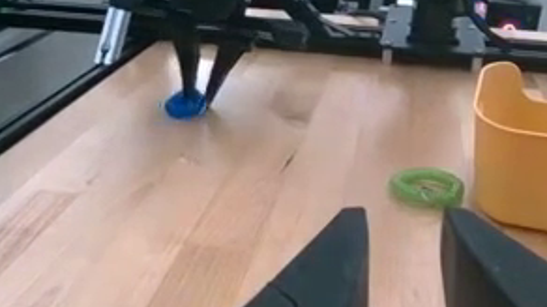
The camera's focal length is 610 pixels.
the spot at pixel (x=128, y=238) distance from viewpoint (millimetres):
417
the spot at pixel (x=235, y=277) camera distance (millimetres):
378
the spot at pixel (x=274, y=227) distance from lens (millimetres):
425
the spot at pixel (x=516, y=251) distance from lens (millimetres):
82
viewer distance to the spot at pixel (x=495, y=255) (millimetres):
81
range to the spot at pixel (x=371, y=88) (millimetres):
666
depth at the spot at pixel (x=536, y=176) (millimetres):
388
